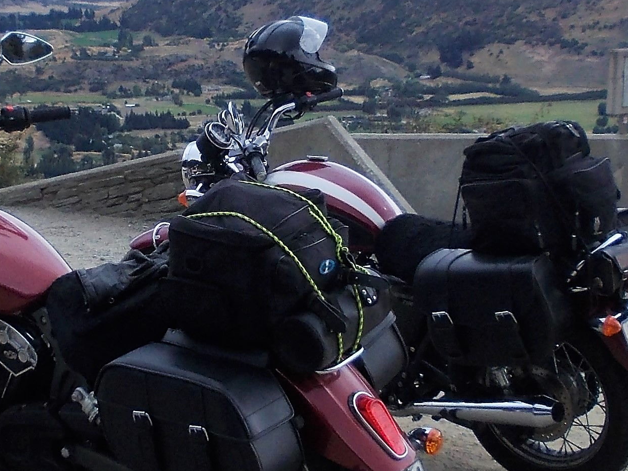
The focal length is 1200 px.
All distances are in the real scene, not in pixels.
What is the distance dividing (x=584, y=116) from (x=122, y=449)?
980 cm

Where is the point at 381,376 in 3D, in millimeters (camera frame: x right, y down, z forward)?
(200, 427, 3666)

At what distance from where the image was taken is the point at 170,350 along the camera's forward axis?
3328mm

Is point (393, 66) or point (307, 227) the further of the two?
point (393, 66)

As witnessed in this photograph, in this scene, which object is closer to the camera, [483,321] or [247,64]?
[483,321]

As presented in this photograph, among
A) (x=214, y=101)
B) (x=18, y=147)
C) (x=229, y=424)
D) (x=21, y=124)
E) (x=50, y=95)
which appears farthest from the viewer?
(x=50, y=95)

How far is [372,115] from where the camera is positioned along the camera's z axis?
1270cm

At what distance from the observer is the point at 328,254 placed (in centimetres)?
326

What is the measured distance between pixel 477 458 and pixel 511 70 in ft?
50.9

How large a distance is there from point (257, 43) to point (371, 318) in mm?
2140

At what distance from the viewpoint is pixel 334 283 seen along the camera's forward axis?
3287 mm

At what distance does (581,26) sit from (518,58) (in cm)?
237

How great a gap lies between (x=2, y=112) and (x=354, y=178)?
185 cm

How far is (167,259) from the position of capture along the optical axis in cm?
349

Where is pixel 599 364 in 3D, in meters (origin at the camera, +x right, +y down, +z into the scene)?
(1.06, 0.49, 4.62)

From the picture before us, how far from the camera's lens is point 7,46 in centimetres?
389

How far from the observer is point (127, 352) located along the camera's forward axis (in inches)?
138

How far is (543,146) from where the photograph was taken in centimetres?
454

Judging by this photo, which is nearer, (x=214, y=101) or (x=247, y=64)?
(x=247, y=64)

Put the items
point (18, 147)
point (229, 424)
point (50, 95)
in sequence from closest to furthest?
point (229, 424) < point (18, 147) < point (50, 95)

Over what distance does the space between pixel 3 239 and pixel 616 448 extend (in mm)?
2436

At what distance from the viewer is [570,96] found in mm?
15578

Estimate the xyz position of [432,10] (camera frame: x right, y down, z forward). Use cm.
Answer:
(226, -438, 2376)
